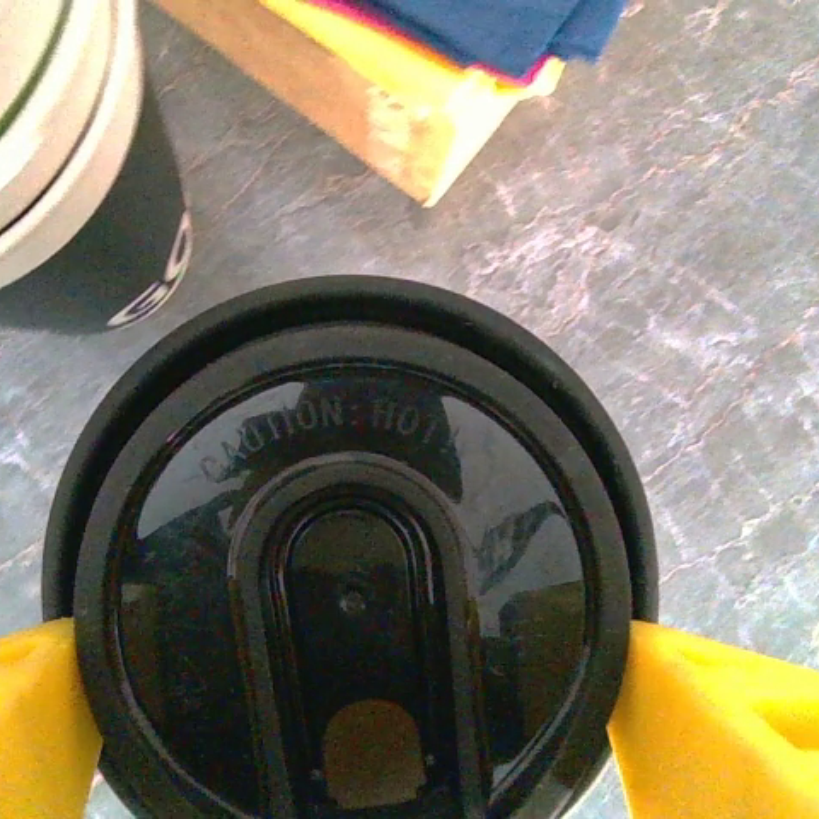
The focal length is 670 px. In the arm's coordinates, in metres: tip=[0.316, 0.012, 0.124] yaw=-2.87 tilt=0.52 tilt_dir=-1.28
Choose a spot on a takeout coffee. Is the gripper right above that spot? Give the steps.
Takeout coffee: at (350, 563)
Where the gripper would land: (359, 654)
Offset right in the image ≈ -0.001 m
Offset up in the image ≈ 0.015 m
Image right, in the arm's axes = (cos(yaw), sin(yaw)) = (cos(-2.87), sin(-2.87)) = (-0.963, -0.268)
Image up, in the arm's axes = (-sin(yaw), cos(yaw)) = (0.268, -0.963)
Move = offset right × image right + offset up × image up = -0.001 × (-0.963, -0.268) + 0.015 × (0.268, -0.963) = (0.005, -0.014) m
Target = tip + move = (0.316, 0.012) + (0.005, -0.014) = (0.321, -0.002) m
Length of the move = √(0.005² + (-0.014)²) = 0.015 m
Lined up (within 0.02 m)? 0.015 < 0.02, so yes
